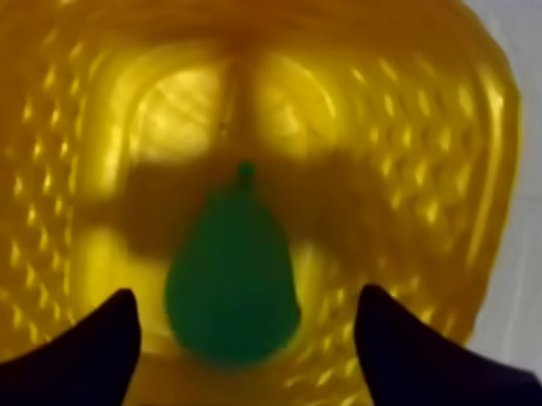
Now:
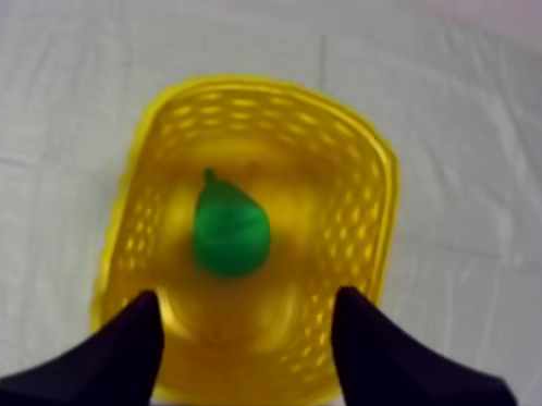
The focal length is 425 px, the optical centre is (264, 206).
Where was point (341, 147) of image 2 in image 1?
[407, 53]
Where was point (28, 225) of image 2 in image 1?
out of view
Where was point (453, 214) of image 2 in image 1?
out of view
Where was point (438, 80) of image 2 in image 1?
out of view
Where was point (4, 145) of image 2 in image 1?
out of view
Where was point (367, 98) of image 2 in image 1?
out of view
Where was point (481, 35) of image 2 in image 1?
out of view
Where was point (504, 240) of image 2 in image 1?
out of view
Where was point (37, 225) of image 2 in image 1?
out of view
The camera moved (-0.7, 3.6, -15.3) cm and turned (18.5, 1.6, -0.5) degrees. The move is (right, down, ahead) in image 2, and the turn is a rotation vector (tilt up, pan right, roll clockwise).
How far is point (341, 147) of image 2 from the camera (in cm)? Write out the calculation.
Match in image 1: (407, 53)
Lens distortion: too large to triangulate
Estimated depth ≈ 31.1 cm
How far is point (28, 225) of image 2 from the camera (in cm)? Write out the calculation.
Match in image 1: out of view, so can't triangulate
Estimated depth ≈ 32.7 cm
